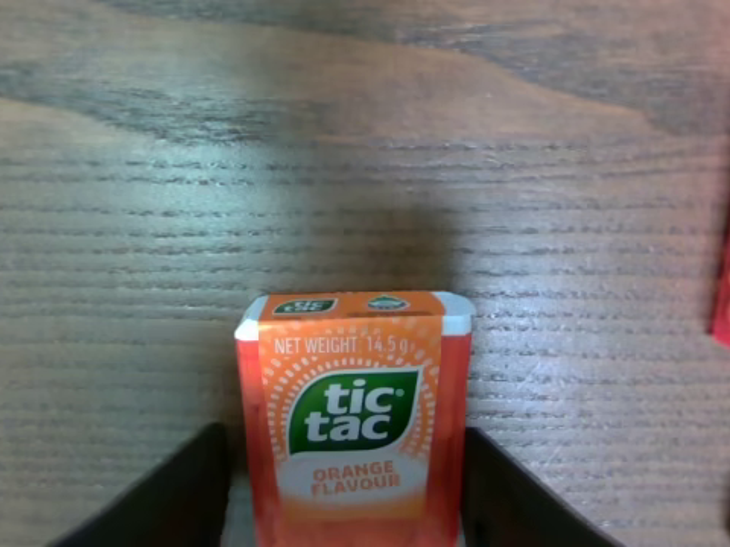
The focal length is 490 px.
What's the depth of pixel (519, 79) in this frame? Report lengths in cm. ~8.6 cm
How far back from the lens is pixel (683, 50)? Report lengths in cm. ~8.7 cm
How far off is pixel (391, 259) from whoever took this picture? Report lengths in cm. ~9.2 cm
Give me the range from the camera to pixel (531, 312). Report lengths in cm. ~9.6 cm
From where this photo was taken, how far away is pixel (189, 114)? Report lengths in cm. ~8.4 cm
Determine the distance from pixel (519, 79) to pixel (352, 423). Report lengths in cm. ~6.4 cm
